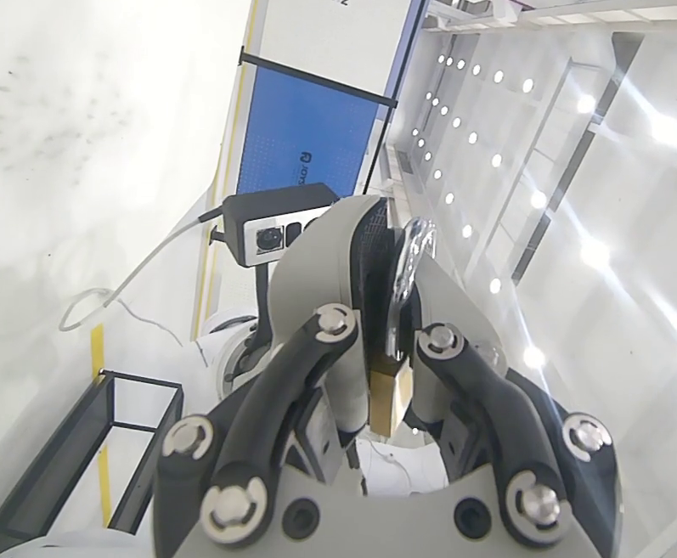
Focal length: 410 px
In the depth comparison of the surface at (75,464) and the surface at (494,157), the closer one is the surface at (75,464).
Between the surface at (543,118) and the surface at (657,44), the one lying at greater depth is the surface at (543,118).
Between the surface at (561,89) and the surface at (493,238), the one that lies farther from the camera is the surface at (493,238).
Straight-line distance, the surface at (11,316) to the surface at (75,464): 2.20 meters.
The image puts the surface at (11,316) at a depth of 0.28 meters.
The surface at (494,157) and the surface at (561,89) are 2.28 meters apart.
